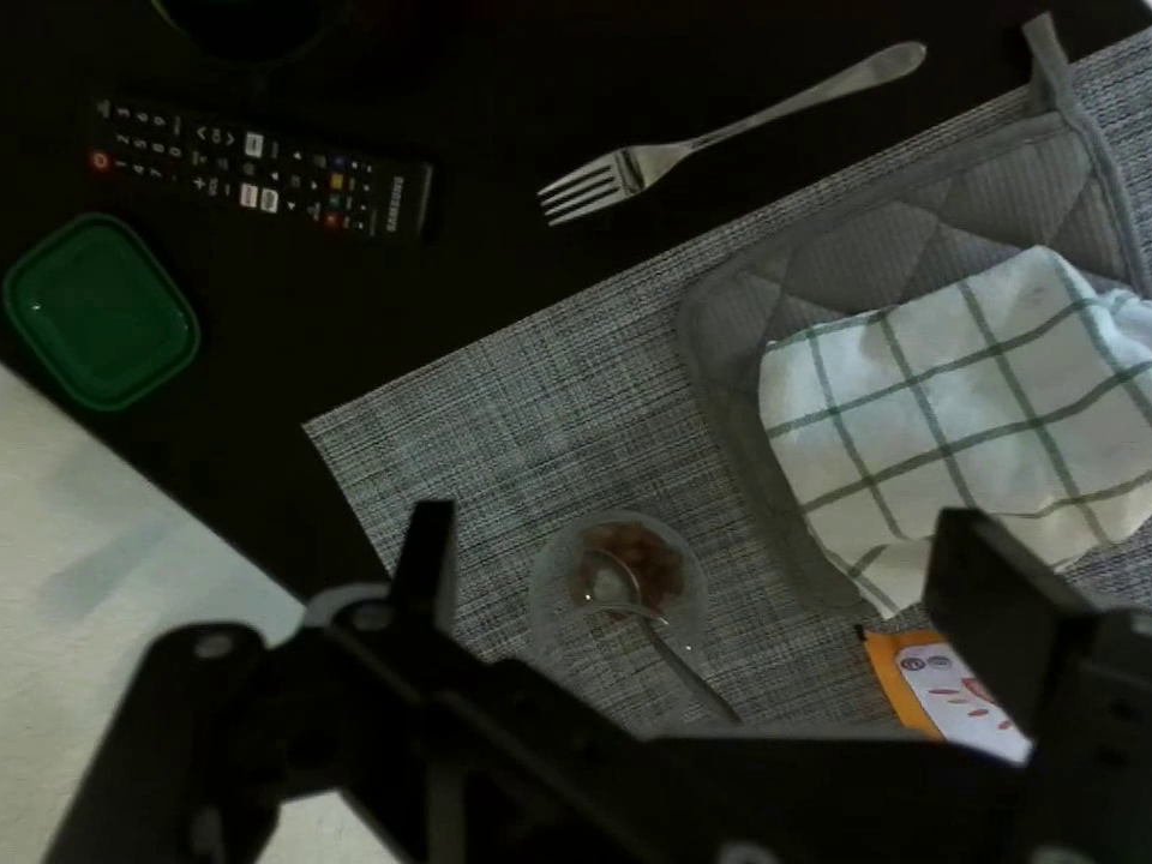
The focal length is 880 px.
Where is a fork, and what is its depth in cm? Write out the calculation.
Position in the image: (660, 157)
Opposite edges: (542, 209), (919, 42)
Apparent size = sqrt((919 - 542)^2 + (209 - 42)^2) = 412 px
Real size ≈ 18.1 cm
Distance = focal length * real size / apparent size = 880 * 18.1 / 412 = 38.7 cm
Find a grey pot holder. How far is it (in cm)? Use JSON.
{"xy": [996, 192], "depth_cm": 39.8}
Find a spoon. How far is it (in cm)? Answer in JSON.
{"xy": [676, 664], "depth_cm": 50.6}
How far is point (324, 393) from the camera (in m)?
0.48
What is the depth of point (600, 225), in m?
0.43
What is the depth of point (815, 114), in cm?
40.3
